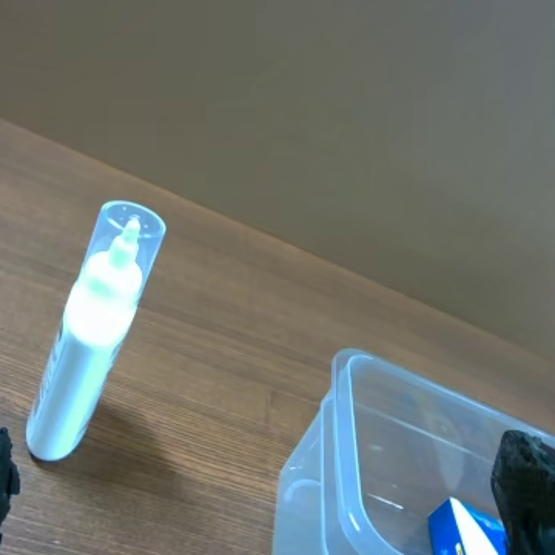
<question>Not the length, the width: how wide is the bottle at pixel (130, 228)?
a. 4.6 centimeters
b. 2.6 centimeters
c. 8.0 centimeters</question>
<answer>b</answer>
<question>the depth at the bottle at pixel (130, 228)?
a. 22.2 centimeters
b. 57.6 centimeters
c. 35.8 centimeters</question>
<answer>a</answer>
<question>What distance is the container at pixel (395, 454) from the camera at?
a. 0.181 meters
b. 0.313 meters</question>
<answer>b</answer>
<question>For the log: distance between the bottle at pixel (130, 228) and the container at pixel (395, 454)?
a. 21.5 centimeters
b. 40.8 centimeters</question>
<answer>a</answer>
